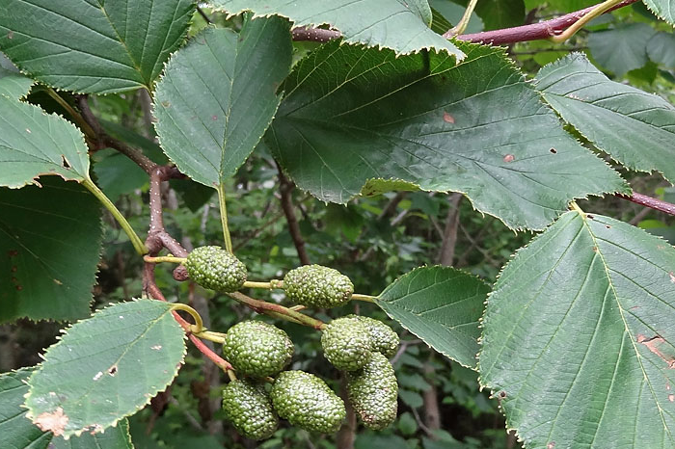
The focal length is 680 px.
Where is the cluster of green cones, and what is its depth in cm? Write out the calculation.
Pixel: (276, 353)
Opposite edges: (183, 262), (391, 420)
Span in the image = √((391 − 183)² + (420 − 262)²) = 261 px
True span ≈ 5.6 cm
Depth = focal length × true span ÷ span in the image = 680 × 5.6 ÷ 261 = 14.6 cm
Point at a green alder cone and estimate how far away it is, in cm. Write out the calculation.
Pixel: (308, 401)
Opposite edges: (275, 382), (341, 423)
Span in the image = √((341 − 275)² + (423 − 382)²) = 78 px
True span ≈ 1.6 cm
Depth = focal length × true span ÷ span in the image = 680 × 1.6 ÷ 78 = 13.9 cm
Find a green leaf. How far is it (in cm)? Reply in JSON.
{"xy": [650, 398], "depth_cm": 14.5}
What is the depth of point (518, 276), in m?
0.155
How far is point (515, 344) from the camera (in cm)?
15.0
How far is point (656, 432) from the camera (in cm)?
14.2
